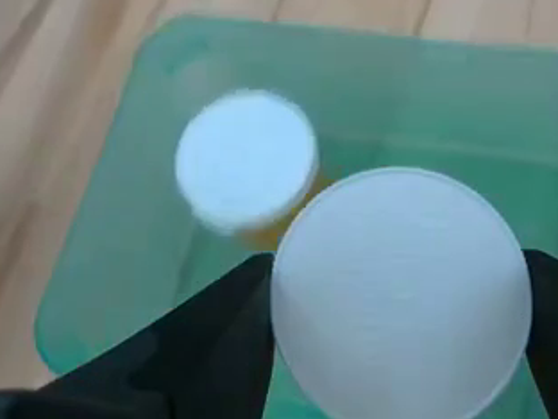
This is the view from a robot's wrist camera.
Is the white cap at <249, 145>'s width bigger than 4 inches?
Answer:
no
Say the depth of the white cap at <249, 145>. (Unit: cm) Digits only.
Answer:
18.3
